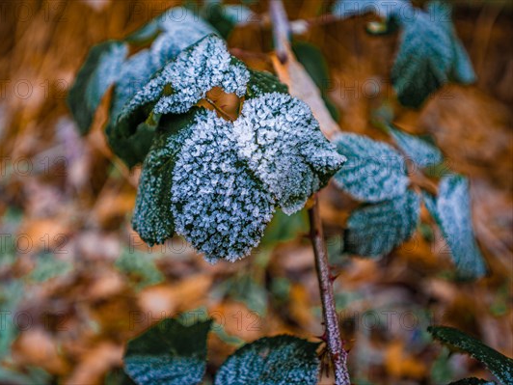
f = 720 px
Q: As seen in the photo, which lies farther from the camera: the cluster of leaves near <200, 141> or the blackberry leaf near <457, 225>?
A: The blackberry leaf.
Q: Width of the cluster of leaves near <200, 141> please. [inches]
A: 3.1 in.
